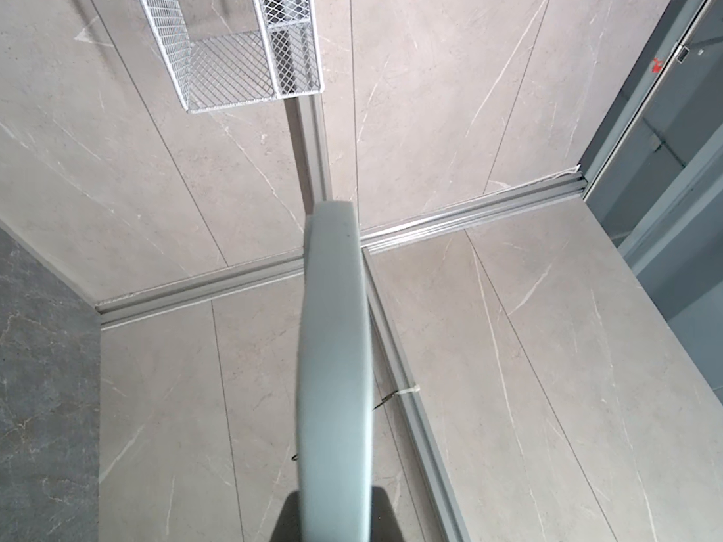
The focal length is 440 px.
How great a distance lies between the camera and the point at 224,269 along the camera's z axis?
802 mm

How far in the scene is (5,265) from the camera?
1.714ft

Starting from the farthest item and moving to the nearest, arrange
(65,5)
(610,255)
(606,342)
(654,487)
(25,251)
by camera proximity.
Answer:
1. (610,255)
2. (606,342)
3. (654,487)
4. (25,251)
5. (65,5)

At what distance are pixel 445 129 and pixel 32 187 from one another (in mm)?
577

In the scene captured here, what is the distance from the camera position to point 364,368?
0.066 meters

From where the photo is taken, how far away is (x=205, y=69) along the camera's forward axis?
41.9cm

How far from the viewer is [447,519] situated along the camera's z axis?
0.622m

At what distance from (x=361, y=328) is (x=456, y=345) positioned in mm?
724

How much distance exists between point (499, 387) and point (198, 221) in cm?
54.5

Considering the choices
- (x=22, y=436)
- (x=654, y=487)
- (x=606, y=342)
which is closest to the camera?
(x=22, y=436)

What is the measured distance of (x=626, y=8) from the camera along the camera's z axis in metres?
0.611

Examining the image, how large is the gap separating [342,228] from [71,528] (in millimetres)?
647

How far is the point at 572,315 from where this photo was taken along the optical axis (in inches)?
31.21

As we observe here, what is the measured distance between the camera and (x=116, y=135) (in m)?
0.519

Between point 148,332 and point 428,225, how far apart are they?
559 mm

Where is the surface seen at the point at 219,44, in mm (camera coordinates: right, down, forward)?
(-144, -215, 439)

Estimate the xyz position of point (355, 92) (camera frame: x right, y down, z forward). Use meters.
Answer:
(-0.009, -0.221, 0.582)

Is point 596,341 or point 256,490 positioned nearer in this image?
point 256,490

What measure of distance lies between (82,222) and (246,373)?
0.335m

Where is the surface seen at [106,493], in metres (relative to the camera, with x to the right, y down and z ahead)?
(-0.390, 0.317, 0.653)

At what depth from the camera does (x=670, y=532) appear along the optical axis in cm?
63.5

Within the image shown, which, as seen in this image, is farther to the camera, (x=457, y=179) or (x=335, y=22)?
(x=457, y=179)
